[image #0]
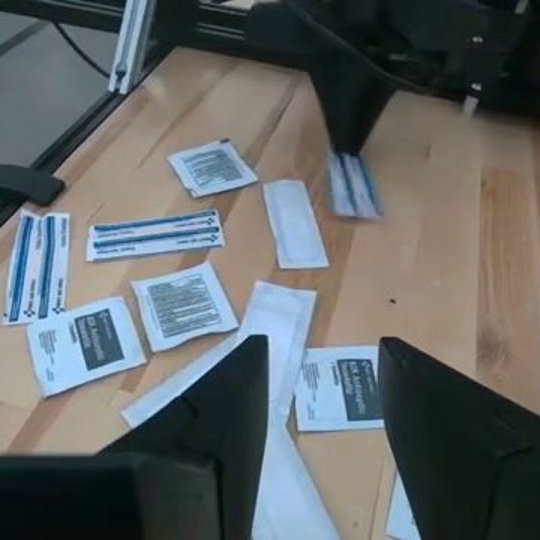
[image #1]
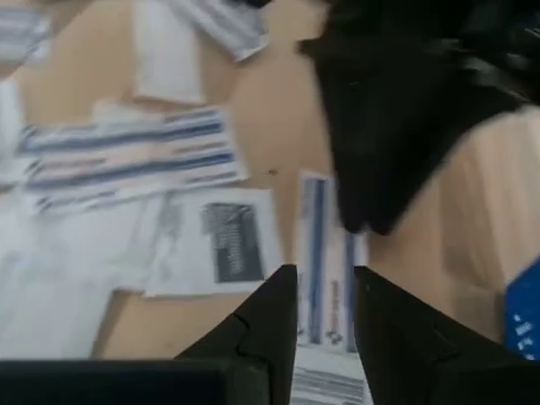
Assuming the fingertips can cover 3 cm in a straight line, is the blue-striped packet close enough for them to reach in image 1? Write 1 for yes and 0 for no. 0
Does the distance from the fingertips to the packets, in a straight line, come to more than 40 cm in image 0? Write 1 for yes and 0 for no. 0
